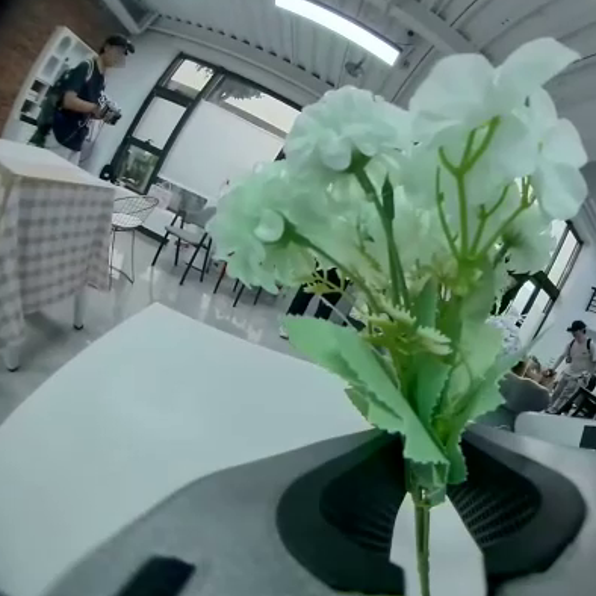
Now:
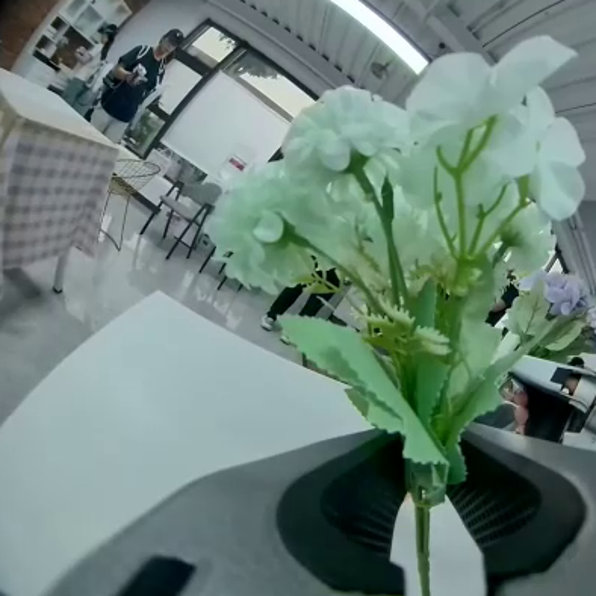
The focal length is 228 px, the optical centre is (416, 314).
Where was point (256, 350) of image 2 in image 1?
[252, 349]
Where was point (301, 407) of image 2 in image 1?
[294, 397]
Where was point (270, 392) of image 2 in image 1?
[262, 385]
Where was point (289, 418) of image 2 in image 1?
[279, 407]
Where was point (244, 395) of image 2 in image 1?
[235, 388]
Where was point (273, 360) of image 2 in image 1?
[268, 357]
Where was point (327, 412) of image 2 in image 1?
[321, 400]
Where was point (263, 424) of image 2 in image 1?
[252, 412]
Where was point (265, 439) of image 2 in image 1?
[252, 426]
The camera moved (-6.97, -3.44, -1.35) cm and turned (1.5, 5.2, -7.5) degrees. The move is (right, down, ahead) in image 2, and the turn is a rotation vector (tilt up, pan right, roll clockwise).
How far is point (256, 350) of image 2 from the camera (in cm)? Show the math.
Match in image 1: (252, 349)
Lens distortion: too large to triangulate
Depth ≈ 38.9 cm
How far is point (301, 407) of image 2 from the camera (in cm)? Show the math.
Match in image 1: (294, 397)
Lens distortion: too large to triangulate
Depth ≈ 35.2 cm
